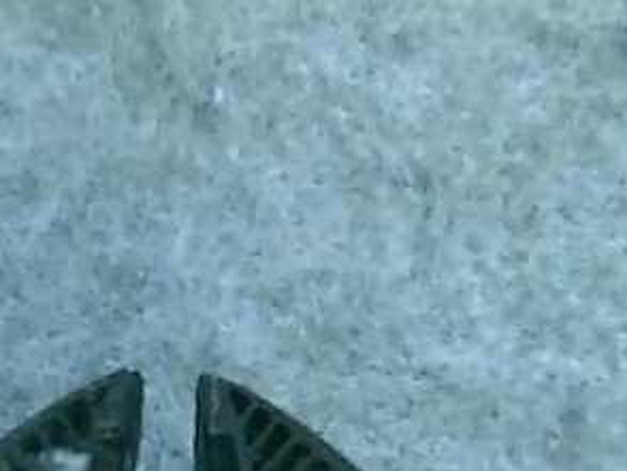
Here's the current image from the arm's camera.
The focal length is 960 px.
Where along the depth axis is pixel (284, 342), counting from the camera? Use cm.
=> 14 cm
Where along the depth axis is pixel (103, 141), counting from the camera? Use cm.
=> 14 cm
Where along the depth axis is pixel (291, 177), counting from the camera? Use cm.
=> 14 cm
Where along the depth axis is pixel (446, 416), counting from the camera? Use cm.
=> 14 cm
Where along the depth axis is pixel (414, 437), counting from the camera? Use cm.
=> 14 cm
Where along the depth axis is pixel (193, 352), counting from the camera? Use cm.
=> 14 cm
